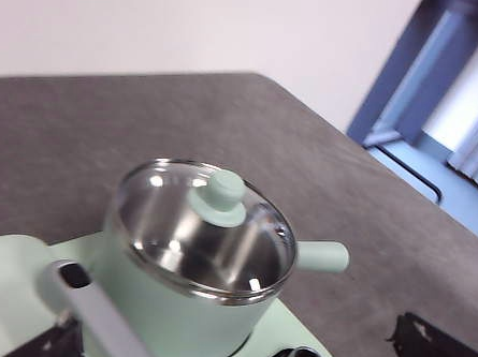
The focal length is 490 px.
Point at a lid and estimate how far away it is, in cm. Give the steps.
Location: (197, 226)
Edges: (125, 179), (281, 283)
Size in pixels = sqrt((281 - 125)**2 + (283 - 179)**2) = 187 px
True size ~ 14.9 cm
Distance = focal length * true size / size in pixels = 490 * 14.9 / 187 = 39.0 cm
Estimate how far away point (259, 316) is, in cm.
39.0
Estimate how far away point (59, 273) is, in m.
0.324
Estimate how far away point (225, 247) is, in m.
0.369
